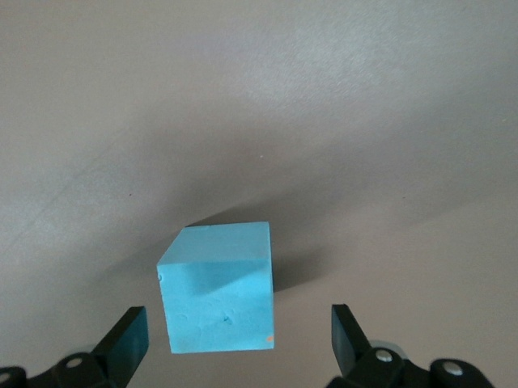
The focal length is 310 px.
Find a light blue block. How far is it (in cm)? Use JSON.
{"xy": [215, 287], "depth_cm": 17.0}
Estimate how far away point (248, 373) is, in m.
0.263
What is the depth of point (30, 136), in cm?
21.3
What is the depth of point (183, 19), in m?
0.192
